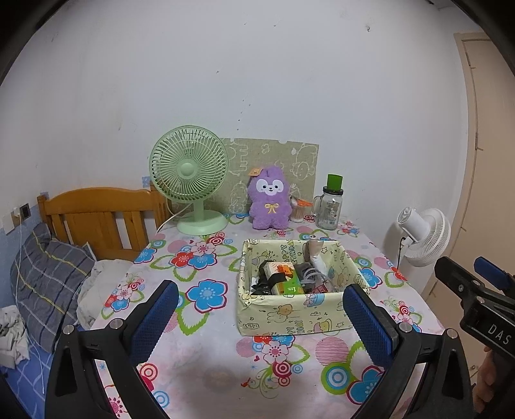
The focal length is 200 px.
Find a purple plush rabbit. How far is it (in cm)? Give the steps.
Location: (269, 202)
Opposite edges: (249, 199), (289, 197)
Size in the image = √((289 - 249)² + (199 - 197)²) = 40 px
Actual size ≈ 13.6 cm
Depth = focal length × actual size / size in the image = 200 × 13.6 / 40 = 68.0 cm
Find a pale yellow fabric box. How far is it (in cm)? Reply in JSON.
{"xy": [298, 314], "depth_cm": 25.8}
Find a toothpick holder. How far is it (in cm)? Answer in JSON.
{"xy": [298, 209], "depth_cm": 69.4}
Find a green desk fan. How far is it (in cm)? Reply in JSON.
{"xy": [190, 175], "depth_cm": 47.7}
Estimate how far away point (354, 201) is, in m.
0.790
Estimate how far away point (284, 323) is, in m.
0.265
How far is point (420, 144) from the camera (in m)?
0.680
